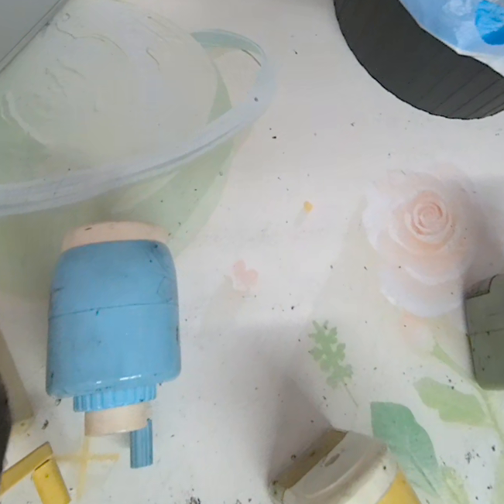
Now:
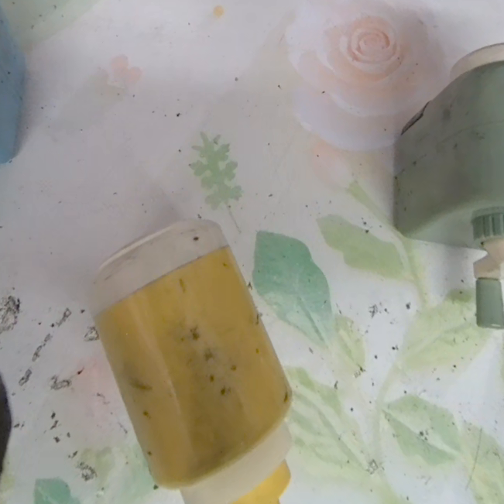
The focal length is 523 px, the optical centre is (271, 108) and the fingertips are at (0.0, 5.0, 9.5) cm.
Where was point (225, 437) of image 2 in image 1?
out of view
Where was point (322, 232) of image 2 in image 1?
[419, 395]
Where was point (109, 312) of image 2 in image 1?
out of view
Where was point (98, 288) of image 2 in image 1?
out of view
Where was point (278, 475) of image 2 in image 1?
out of view
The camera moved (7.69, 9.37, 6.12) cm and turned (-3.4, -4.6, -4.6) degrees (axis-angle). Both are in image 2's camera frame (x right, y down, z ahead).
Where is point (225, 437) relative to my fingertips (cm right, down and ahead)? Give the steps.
Match in image 1: out of view, so can't triangulate
Estimated depth ≈ 14.1 cm
Right of the camera ≈ -1.2 cm
Down from the camera ≈ 8.3 cm
Offset = (right, down, depth) − fingertips = (-1.2, 8.3, 14.1) − (0.0, 5.0, 9.5) = (-1.2, 3.3, 4.6) cm
Between the fingers? no
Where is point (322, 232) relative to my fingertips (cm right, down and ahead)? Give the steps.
Match in image 1: (419, 395)
Lens distortion: small, but non-square pixels can throw off triangulation
Estimated depth ≈ 25.3 cm
Right of the camera ≈ 2.5 cm
Down from the camera ≈ 5.6 cm
Offset = (right, down, depth) − fingertips = (2.5, 5.6, 25.3) − (0.0, 5.0, 9.5) = (2.5, 0.6, 15.8) cm
Between the fingers? no
